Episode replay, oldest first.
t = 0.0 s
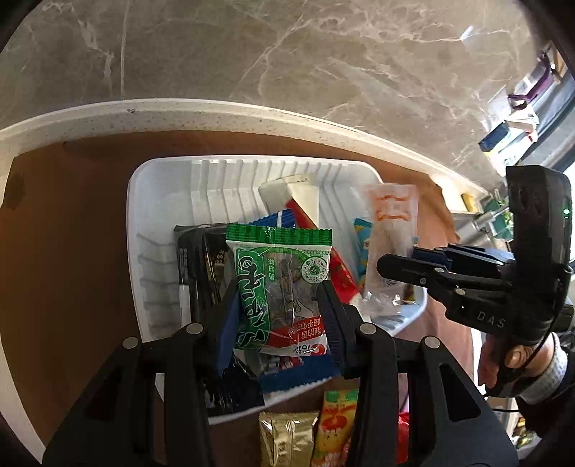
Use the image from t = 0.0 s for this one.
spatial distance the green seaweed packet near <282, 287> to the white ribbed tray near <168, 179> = 12.6 cm
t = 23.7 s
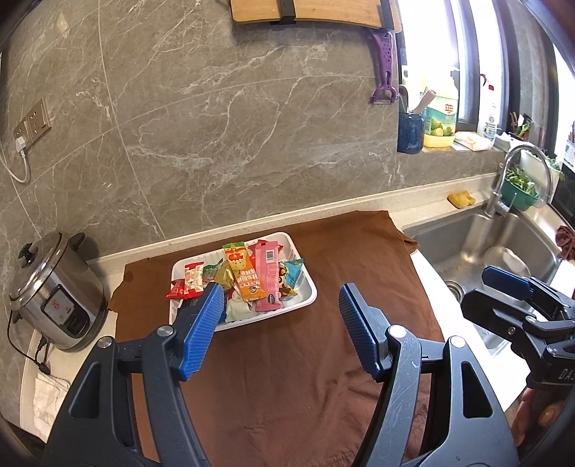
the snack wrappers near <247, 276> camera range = 37.6 cm
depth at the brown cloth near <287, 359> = 30.9 cm
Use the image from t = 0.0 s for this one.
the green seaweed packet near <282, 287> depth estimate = 11.6 cm
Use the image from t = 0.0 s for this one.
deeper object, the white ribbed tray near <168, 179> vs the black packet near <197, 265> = the white ribbed tray
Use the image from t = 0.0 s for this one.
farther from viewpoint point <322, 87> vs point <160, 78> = point <322, 87>
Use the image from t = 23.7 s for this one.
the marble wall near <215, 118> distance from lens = 35.9 cm
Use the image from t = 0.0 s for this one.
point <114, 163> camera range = 14.2 cm
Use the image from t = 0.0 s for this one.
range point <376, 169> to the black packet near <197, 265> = 27.1 cm
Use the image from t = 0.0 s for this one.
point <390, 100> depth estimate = 20.8 cm
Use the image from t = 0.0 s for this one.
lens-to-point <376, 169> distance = 29.0 cm
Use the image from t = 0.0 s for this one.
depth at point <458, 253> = 14.0 cm
